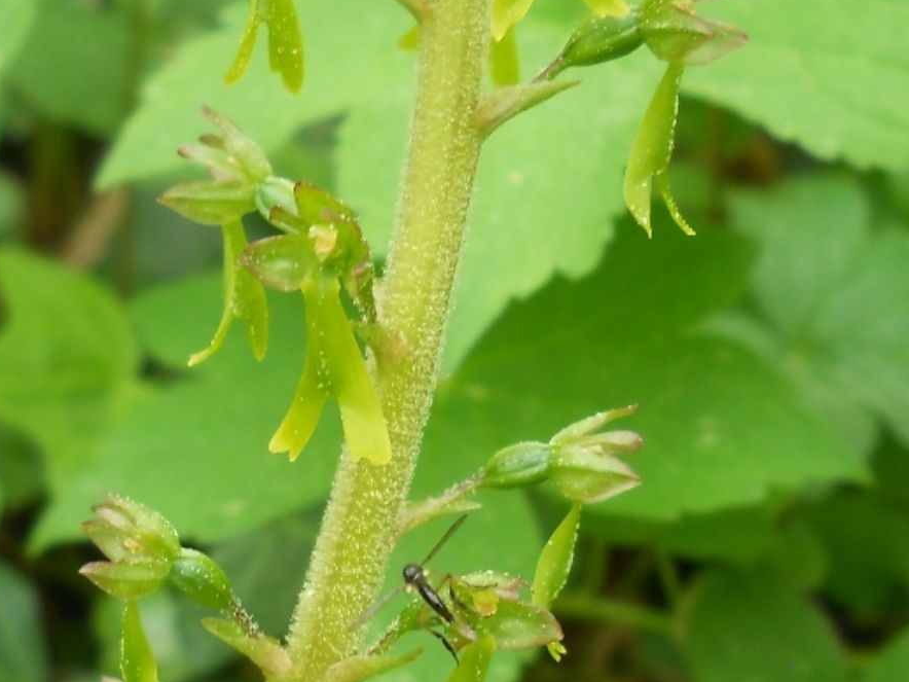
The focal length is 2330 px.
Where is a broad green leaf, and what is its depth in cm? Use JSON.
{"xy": [651, 368], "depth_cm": 16.8}
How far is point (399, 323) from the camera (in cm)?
11.3
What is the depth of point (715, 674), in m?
0.184
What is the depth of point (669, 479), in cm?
16.2
